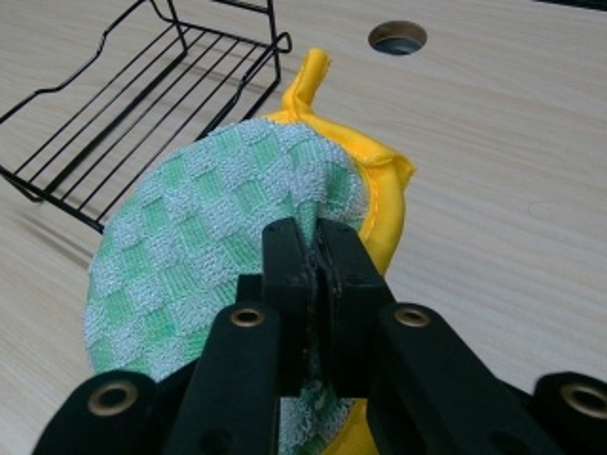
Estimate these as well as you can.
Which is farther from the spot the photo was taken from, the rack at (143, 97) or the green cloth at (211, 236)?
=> That's the rack.
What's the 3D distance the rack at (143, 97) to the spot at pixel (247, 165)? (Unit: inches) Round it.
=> 11 inches
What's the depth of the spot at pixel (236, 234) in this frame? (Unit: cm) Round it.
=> Close to 12 centimeters.
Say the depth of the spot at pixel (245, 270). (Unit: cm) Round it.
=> The depth is 12 centimeters.
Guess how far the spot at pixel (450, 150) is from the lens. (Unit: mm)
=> Somewhere near 299 millimeters.
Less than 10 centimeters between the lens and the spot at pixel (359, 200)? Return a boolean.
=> false
